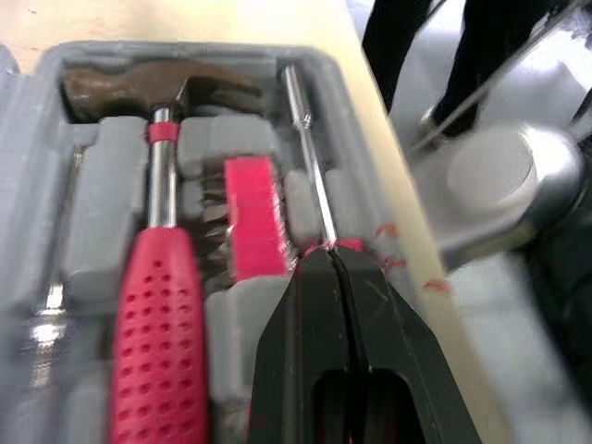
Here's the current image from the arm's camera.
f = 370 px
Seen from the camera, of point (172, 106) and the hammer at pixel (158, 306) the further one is point (172, 106).
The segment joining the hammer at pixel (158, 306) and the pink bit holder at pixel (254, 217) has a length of 3.7 centimetres.
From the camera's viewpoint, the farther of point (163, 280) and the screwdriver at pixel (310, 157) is the screwdriver at pixel (310, 157).
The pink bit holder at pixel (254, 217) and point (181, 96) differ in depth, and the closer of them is the pink bit holder at pixel (254, 217).
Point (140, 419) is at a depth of 8.2 centimetres.
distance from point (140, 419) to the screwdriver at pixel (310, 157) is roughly 9.2 centimetres
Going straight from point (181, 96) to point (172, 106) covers 0.6 centimetres.
